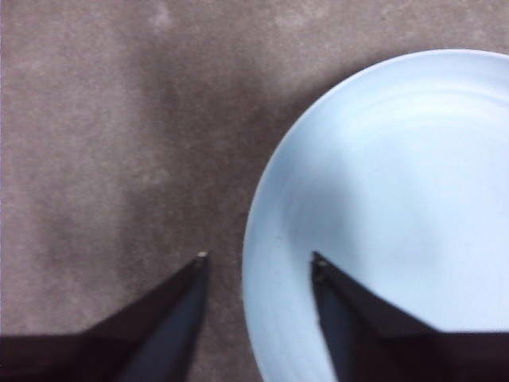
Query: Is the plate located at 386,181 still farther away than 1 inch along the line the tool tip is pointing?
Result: yep
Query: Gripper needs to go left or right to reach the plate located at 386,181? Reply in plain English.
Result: To grasp the plate located at 386,181, the jaws have to slide right.
